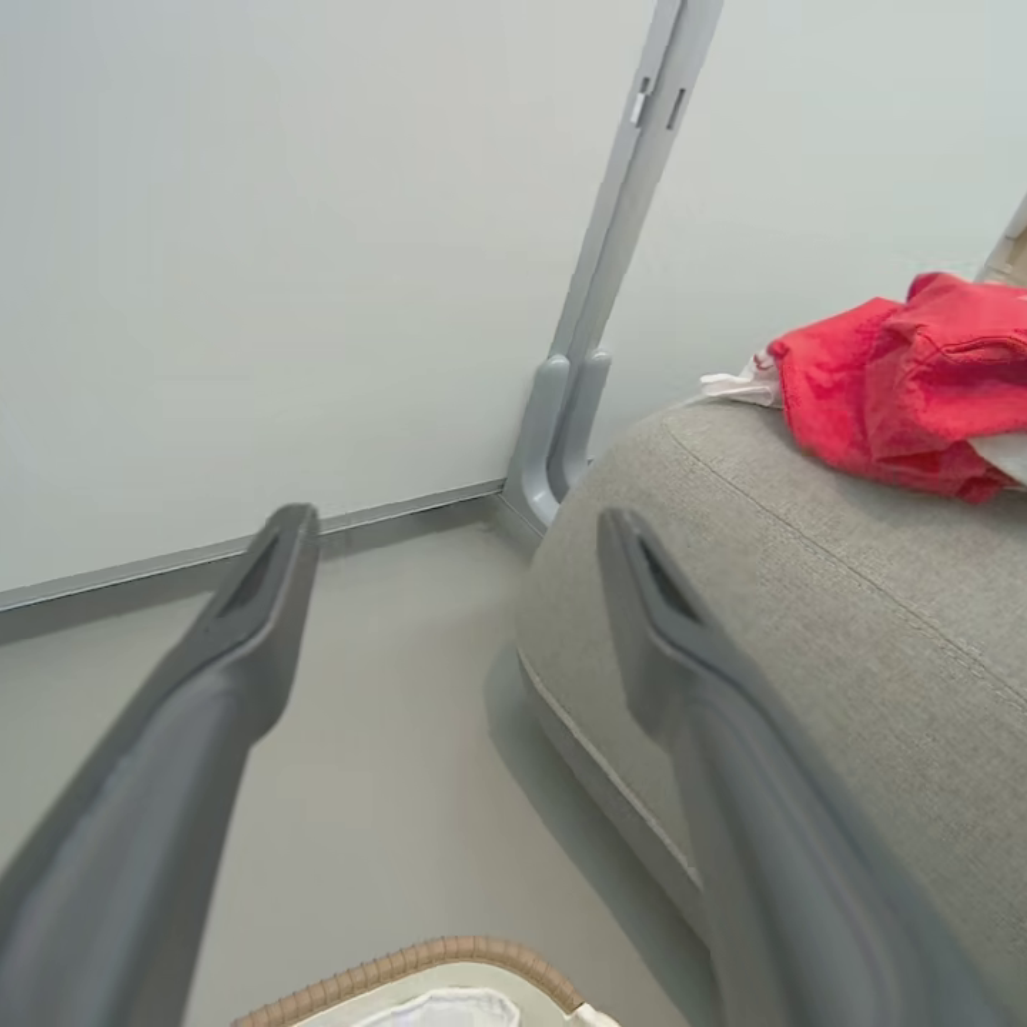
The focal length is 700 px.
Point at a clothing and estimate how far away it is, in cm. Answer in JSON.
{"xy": [992, 378], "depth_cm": 33.6}
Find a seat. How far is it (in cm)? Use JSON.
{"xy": [952, 685], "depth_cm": 31.6}
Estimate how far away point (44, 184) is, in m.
0.40
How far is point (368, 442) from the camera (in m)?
0.67
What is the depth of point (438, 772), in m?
0.58
